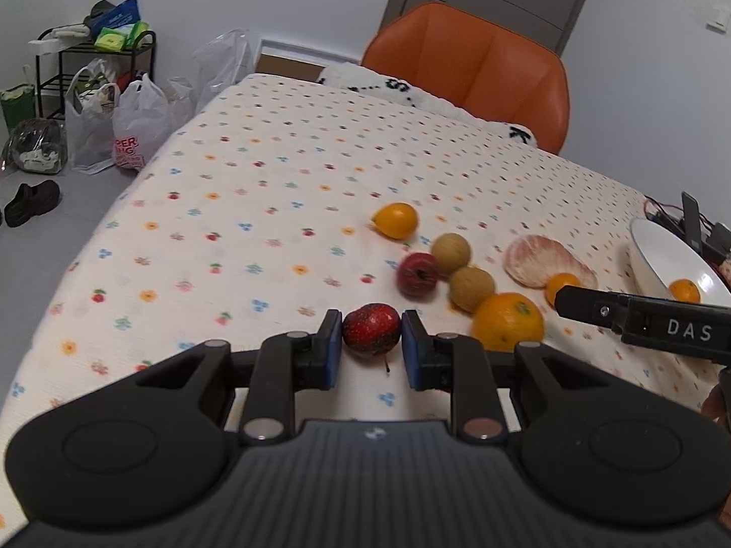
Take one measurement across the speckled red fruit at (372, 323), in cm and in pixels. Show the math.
Actual size ≈ 2.3 cm
Edges: (363, 356), (379, 303)
Size in pixels = √((379 - 363)² + (356 - 303)²) = 55 px
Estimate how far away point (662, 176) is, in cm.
95.8
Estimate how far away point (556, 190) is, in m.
0.416
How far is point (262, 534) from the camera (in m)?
0.035
